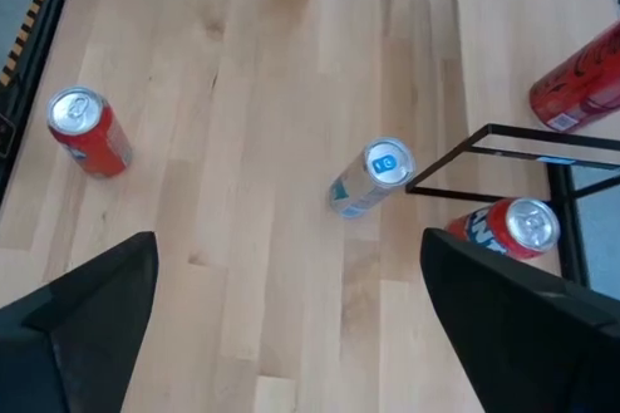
Taken left-right from the claw, the silver-and-blue can at (372, 177) is located 11 cm right.
In the gripper's forward direction, the gap from the tips to the silver-and-blue can at (372, 177) measures 28 cm.
